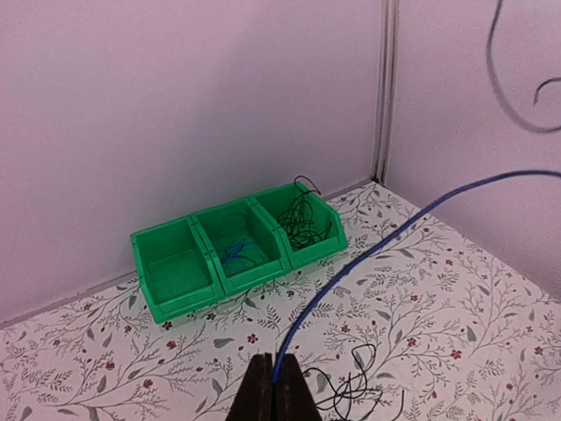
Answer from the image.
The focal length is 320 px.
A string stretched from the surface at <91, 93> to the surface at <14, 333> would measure 470 millimetres.
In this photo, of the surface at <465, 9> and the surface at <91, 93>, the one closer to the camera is the surface at <91, 93>.
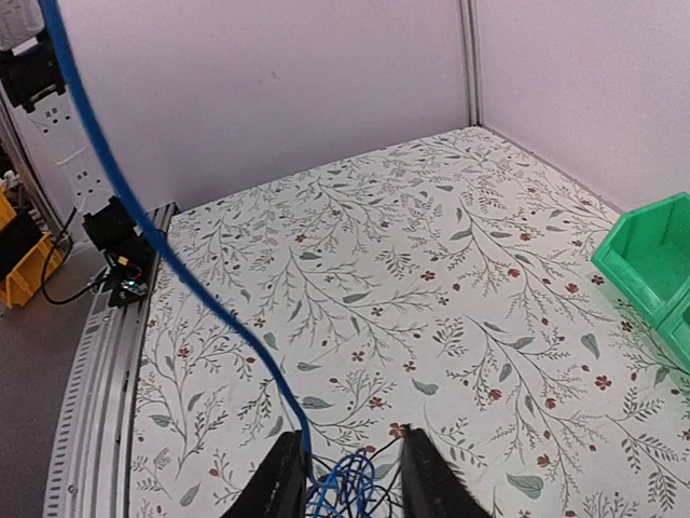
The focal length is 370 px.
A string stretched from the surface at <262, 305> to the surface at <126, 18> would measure 604 millimetres.
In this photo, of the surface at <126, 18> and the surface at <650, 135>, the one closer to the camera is the surface at <650, 135>.
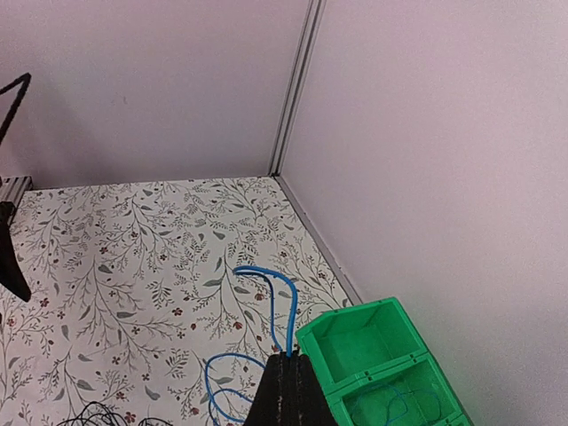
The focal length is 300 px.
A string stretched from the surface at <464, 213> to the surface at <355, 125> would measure 295 millimetres.
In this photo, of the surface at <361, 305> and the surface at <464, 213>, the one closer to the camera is the surface at <464, 213>.
